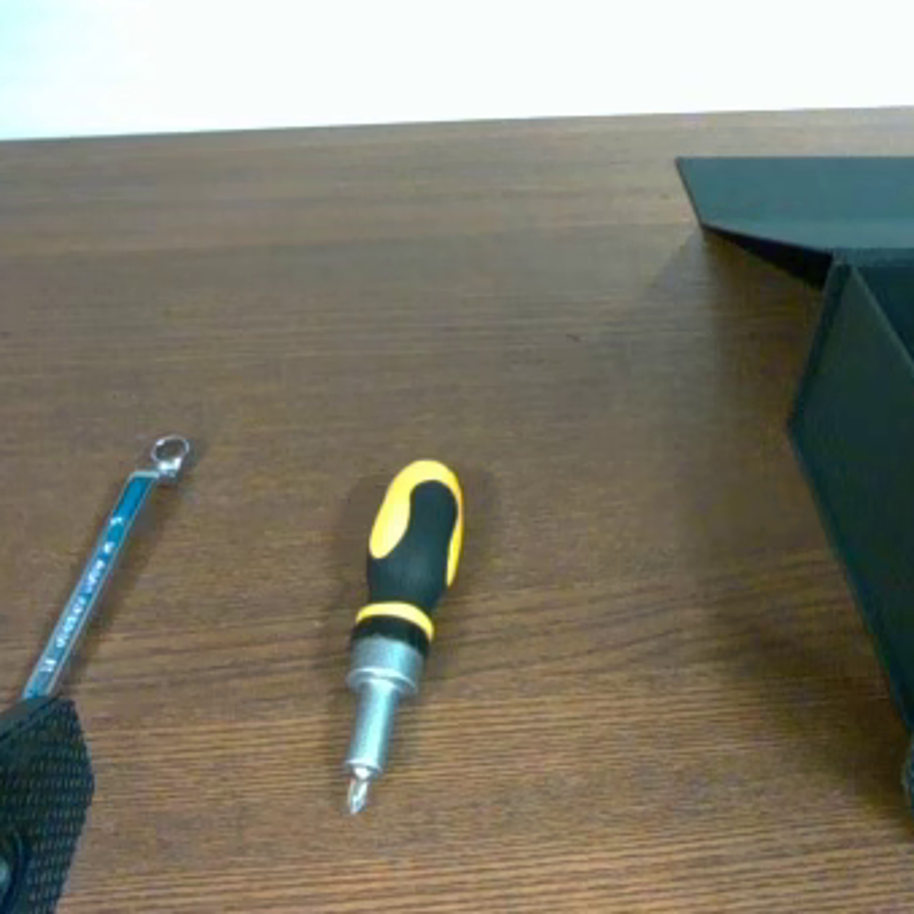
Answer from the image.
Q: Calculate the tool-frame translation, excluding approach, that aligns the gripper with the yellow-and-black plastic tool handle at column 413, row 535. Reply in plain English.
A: The gripper should go 28 millimeters left and 82 millimeters down.
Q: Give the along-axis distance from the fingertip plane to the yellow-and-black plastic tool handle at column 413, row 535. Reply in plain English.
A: Approximately 168 millimeters.
